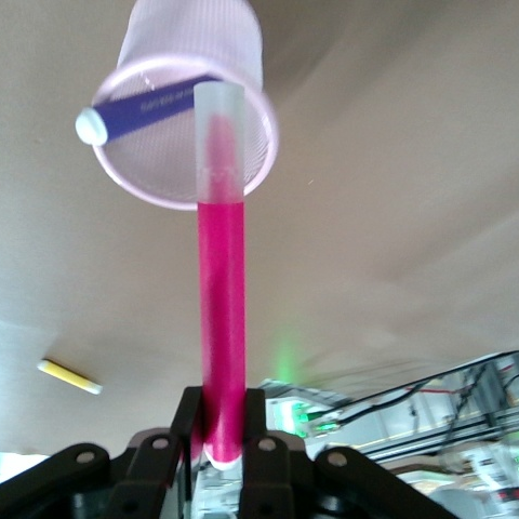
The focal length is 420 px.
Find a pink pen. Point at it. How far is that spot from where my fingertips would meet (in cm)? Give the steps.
Where the fingertips would meet: pixel (227, 413), depth ≈ 16.4 cm
Pink pen: pixel (220, 102), depth ≈ 12.3 cm
Forward = object depth − fingertip depth = 12.3 − 16.4 = -4.1 cm
Right of the fingertips ≈ 0.1 cm
Down from the fingertips ≈ -10.7 cm
Distance = √(forward² + right² + down²) = √((-4.1)² + 0.1² + (-10.7)²) = 11.5 cm
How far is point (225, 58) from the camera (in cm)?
17.5
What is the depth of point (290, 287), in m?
0.489
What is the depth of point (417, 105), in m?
0.300
